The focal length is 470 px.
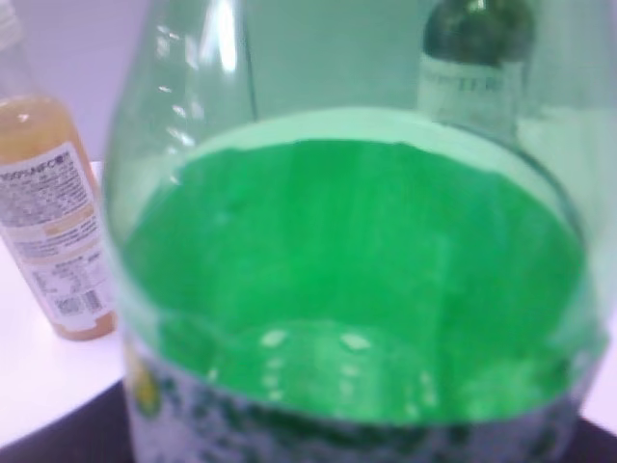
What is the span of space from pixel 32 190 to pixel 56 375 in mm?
97

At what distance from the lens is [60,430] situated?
0.07 metres

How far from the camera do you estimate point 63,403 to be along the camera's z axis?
231mm

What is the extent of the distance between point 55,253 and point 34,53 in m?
0.26

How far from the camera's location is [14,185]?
0.705ft

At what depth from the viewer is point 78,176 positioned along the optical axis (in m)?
0.23

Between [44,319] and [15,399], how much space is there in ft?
0.18

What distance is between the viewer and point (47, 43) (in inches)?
15.85

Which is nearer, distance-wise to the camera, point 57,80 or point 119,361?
point 119,361

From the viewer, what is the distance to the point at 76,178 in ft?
0.74

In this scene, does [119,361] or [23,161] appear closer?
[23,161]

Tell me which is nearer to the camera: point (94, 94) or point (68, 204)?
point (68, 204)

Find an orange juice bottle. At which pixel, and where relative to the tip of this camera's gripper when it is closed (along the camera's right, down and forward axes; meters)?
(53, 212), offset (-0.126, -0.035, 0.108)

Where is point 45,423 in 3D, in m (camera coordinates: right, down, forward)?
(-0.124, 0.096, 0.223)

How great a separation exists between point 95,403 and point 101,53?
1.322ft

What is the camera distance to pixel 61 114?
0.724ft

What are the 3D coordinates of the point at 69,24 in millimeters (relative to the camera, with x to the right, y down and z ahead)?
(-199, -160, 394)

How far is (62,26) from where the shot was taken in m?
0.39
